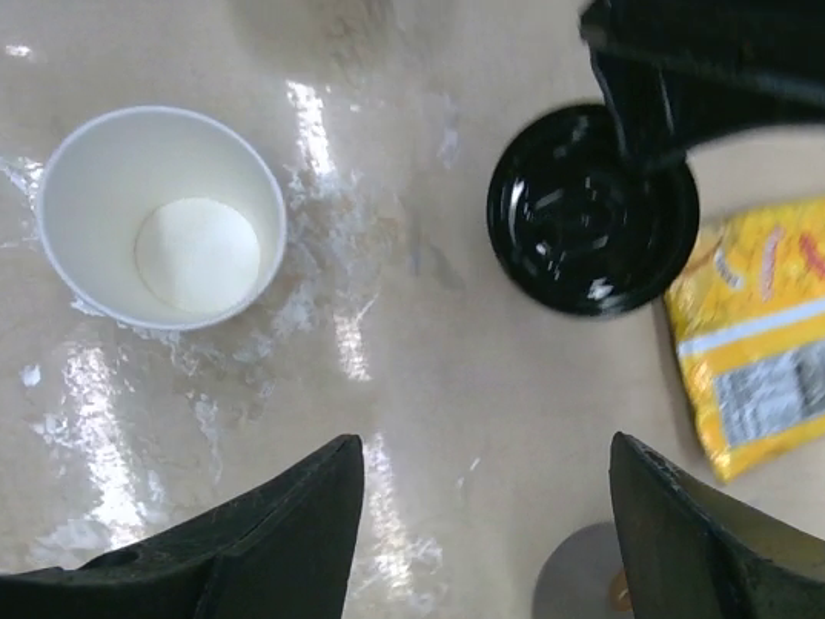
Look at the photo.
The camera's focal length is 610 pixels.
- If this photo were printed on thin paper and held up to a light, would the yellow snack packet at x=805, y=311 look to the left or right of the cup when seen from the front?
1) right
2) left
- 1
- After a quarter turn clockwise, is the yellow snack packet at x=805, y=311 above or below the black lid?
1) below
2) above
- 1
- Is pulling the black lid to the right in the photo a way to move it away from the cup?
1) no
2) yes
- 2
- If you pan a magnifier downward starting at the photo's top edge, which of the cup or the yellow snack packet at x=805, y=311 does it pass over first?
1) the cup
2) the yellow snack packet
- 1
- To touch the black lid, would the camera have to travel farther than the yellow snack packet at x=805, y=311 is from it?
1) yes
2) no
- 2
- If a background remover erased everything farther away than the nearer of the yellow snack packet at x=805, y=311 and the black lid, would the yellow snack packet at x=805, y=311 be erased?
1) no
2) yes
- 2
